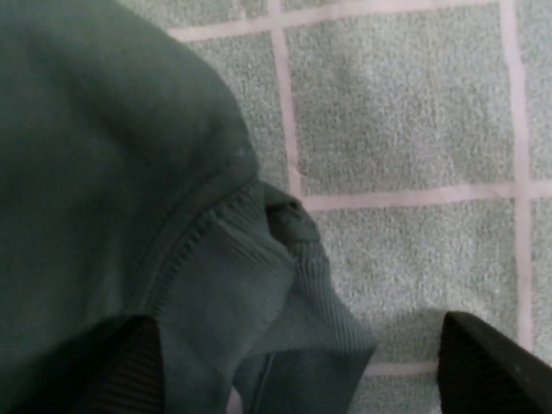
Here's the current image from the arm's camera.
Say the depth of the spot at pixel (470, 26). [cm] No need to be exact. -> 12 centimetres from the camera.
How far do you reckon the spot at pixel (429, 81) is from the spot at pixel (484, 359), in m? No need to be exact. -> Best guess: 0.06 metres.
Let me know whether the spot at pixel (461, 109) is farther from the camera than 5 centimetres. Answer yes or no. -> yes
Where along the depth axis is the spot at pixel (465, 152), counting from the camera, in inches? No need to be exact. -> It's roughly 5 inches from the lens.
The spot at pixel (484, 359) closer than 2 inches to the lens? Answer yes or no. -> no
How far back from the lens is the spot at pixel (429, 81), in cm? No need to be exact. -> Roughly 12 centimetres.
